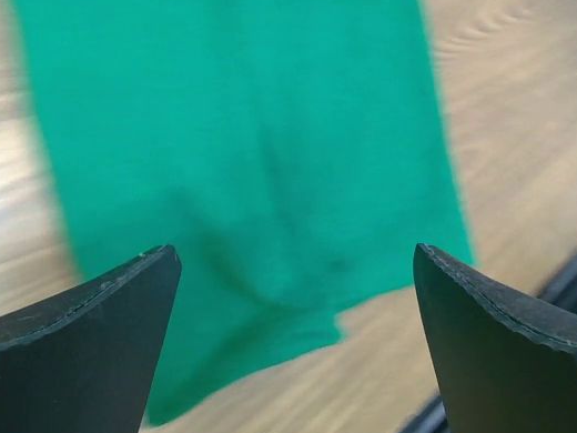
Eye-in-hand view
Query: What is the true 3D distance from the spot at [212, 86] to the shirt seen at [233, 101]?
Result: 1.1 centimetres
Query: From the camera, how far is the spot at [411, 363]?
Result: 24.3 centimetres
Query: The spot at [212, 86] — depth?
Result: 19.4 centimetres
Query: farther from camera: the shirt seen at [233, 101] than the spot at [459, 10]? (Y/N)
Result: N
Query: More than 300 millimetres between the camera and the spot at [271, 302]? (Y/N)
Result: N
